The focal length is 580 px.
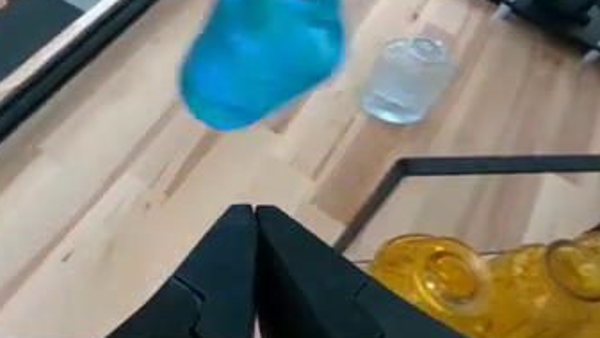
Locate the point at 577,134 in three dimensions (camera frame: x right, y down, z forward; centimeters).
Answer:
(27.6, -3.7, 63.2)

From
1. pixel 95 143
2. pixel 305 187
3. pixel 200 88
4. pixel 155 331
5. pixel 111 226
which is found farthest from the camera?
pixel 305 187

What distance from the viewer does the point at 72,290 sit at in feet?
1.32

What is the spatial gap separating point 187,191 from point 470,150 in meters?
0.28

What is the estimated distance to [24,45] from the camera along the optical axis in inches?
59.07

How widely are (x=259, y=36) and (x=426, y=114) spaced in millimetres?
358

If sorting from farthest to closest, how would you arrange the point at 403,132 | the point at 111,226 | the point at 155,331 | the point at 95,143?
the point at 403,132 → the point at 95,143 → the point at 111,226 → the point at 155,331

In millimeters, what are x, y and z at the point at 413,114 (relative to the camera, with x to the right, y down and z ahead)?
(105, -52, 569)

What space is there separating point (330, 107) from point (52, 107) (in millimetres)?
257

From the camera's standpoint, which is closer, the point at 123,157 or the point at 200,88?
the point at 200,88

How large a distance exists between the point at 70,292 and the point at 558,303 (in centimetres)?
30.8

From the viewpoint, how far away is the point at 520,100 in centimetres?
63.6

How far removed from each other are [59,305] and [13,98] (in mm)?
179

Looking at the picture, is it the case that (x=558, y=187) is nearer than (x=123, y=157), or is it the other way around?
(x=123, y=157)

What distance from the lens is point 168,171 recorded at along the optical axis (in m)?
0.47

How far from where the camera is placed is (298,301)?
74mm

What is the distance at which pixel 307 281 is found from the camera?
7.5 centimetres

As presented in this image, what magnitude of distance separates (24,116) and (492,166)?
0.36 m

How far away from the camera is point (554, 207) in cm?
57.1

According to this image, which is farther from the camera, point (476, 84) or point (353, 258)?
point (476, 84)

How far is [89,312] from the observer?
39.9 cm

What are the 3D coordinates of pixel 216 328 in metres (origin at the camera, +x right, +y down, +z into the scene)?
(-0.009, 0.017, 0.062)

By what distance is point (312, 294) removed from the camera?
0.236 feet
